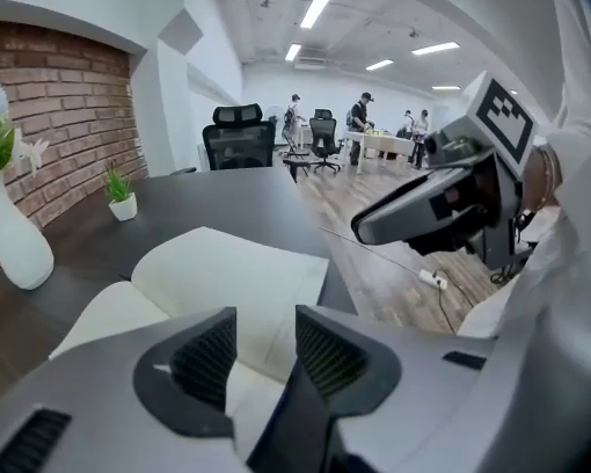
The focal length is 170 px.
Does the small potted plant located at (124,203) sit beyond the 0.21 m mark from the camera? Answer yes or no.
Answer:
yes
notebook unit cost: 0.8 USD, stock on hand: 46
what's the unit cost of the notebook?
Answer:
The notebook's unit cost is 0.8 USD.
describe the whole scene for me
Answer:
A dark desk with an open blank book, a small potted plant and a white vase sits next to a brick wall, with gripper jaws in the foreground. A second gripper-like device with a black and white marker is on the right, next to someone's wrist. Behind the desk is a bright room with wood-look flooring, black office chairs and several people around a table.
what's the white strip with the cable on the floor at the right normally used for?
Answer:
Plugging in electrical devices
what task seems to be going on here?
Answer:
Handling an open book with grippers
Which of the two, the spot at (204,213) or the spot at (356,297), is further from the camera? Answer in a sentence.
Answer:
That would be the spot at (356,297).
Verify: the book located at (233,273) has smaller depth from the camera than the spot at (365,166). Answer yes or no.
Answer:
yes
